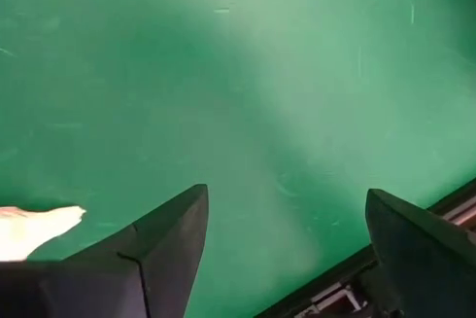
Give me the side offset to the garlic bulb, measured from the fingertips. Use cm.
Taken left-right from the claw, the garlic bulb is located 16.8 centimeters left.

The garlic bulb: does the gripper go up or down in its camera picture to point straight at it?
In image space, the end effector points at the garlic bulb after moving down.

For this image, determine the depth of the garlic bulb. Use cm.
In this image, the depth of the garlic bulb is roughly 18.9 centimeters.

